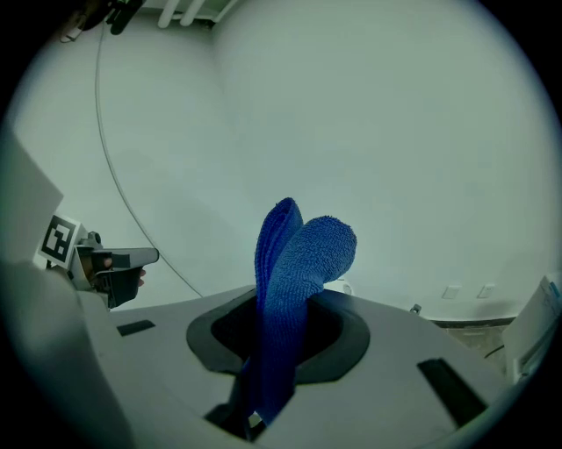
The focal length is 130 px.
- Tell me how far into the scene point (288, 167) sits, measured from the camera.
- 27 inches
- Tell me how far into the scene point (312, 112) sits, measured from the camera.
- 19 inches
- Tell me how far into the scene point (395, 186) sits, measured from the camera.
- 16 inches
- Tell me how far into the scene point (208, 168) sits, measured from the camera.
- 29 inches
- Tell me how far into the scene point (284, 291) sits, measured from the camera.
- 3 inches
- Tell me how far into the scene point (211, 204) sits, measured from the camera.
- 30 inches
- How far into the scene is point (285, 255), counting from the camera?
- 4 inches
- Point (285, 255) to point (211, 204), how far?
- 32 inches
